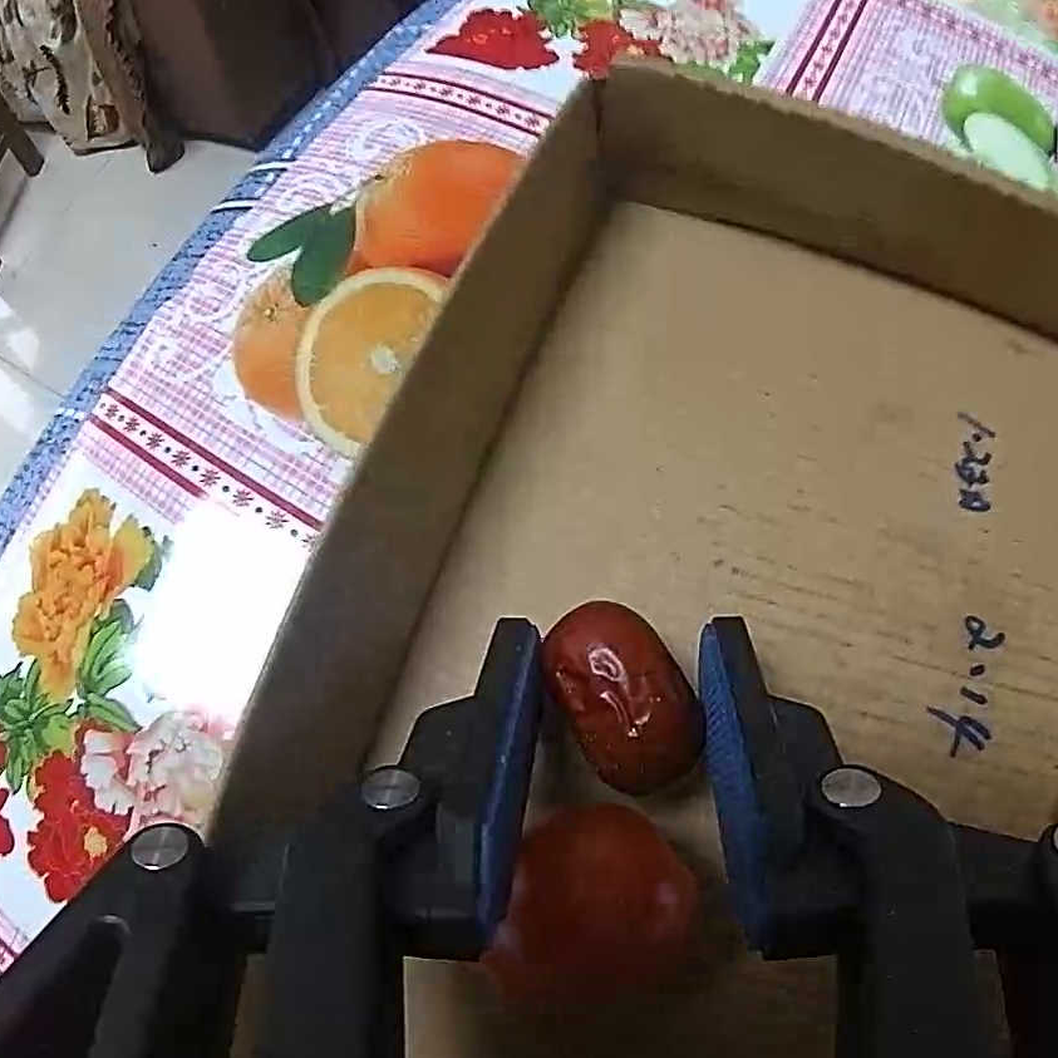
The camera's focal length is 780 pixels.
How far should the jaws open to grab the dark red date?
0.8 inches.

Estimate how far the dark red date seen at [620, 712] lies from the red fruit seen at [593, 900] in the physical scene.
1.1 inches.

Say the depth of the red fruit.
3.6 inches.

